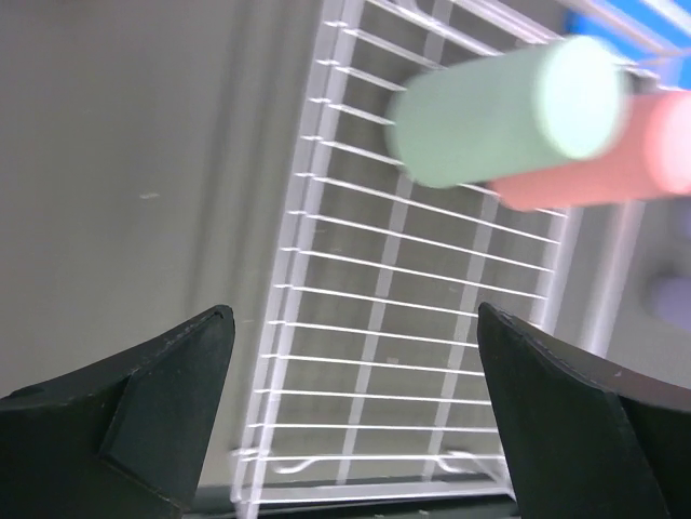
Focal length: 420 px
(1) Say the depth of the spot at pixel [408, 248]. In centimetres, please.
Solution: 38.3 centimetres
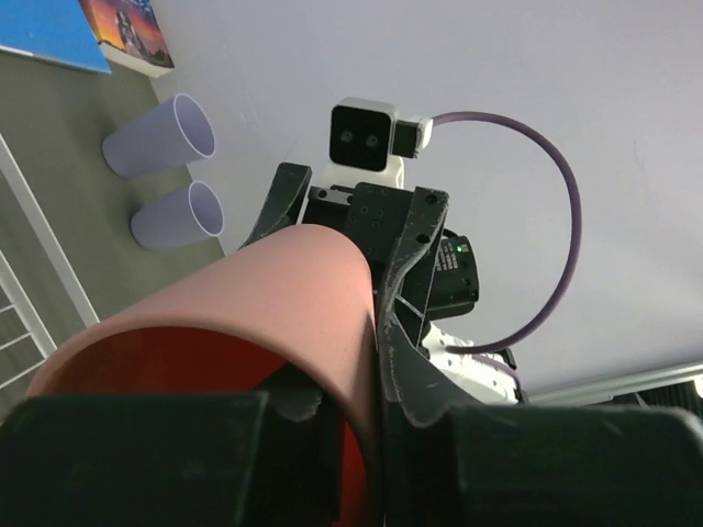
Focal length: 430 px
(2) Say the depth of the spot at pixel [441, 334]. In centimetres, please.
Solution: 45.3 centimetres
